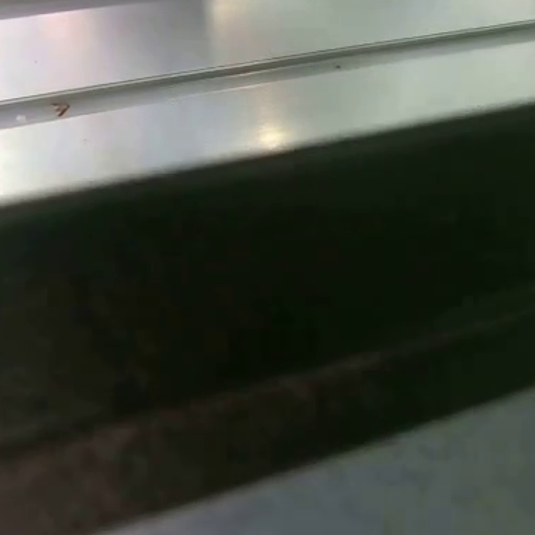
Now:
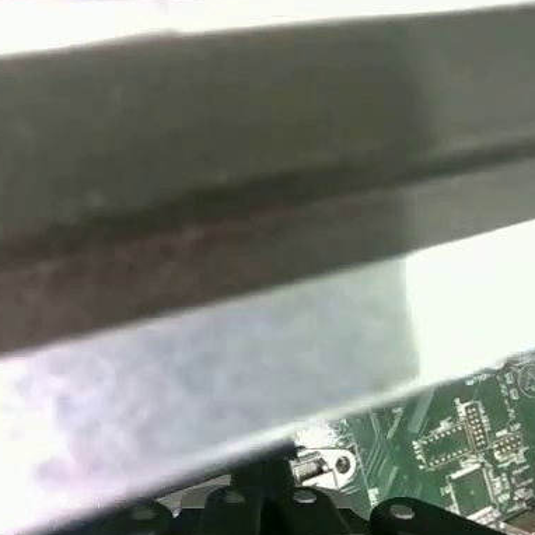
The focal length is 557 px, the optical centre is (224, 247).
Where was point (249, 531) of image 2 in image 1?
on the gripper
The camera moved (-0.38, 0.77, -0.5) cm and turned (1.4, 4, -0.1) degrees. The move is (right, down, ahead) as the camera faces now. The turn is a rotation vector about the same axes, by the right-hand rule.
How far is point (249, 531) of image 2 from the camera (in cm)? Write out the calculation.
In image 1: it moves with the camera, so can't triangulate
Depth ~ 8.1 cm
